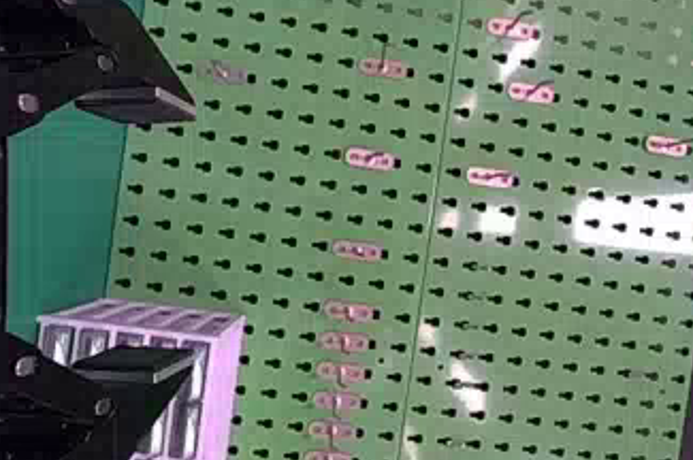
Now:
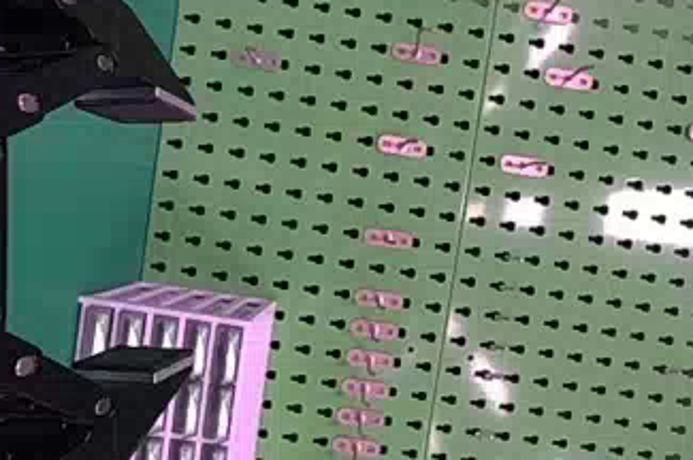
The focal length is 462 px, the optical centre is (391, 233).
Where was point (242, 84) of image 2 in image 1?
[208, 97]
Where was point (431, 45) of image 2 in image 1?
[397, 60]
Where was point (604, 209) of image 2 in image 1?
[567, 219]
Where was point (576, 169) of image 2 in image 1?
[540, 180]
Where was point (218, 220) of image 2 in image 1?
[185, 234]
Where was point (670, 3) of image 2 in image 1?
[625, 21]
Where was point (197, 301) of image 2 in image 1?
[162, 317]
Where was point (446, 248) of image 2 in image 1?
[415, 259]
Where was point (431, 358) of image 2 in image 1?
[402, 369]
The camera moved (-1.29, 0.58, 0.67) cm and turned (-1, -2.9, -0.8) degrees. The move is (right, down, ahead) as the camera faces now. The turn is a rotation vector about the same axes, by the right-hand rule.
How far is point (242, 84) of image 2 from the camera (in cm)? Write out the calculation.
In image 1: (208, 97)
Lens distortion: small
With the camera's turn undone = (208, 97) rotated by (1, 2.9, 0.8) degrees = (236, 88)
Disparity in x = 236 − 242 = -6 px, too small to triangulate
Depth ≈ 72.8 cm
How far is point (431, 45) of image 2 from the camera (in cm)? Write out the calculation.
In image 1: (397, 60)
Lens distortion: small
With the camera's turn undone = (397, 60) rotated by (1, 2.9, 0.8) degrees = (423, 51)
Disparity in x = 423 − 431 = -8 px, too small to triangulate
Depth ≈ 73.3 cm
